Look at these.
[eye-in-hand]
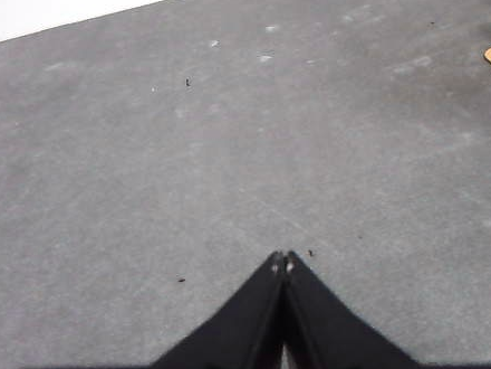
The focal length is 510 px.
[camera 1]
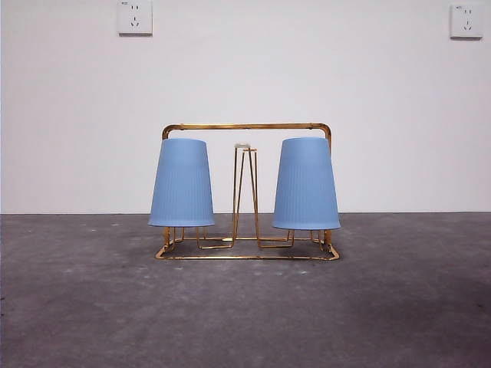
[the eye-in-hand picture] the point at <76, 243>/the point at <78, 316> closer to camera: the point at <78, 316>
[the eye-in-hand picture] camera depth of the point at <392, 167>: 309 mm
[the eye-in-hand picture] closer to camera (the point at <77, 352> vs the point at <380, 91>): the point at <77, 352>
